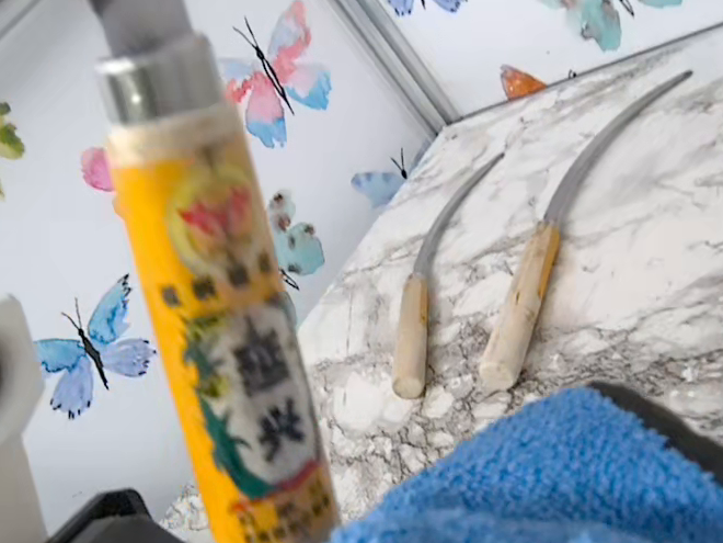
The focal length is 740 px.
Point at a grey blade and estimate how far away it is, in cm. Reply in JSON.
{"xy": [611, 131], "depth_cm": 55.4}
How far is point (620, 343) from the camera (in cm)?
41.0
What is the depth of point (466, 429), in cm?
45.9
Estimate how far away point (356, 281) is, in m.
0.73
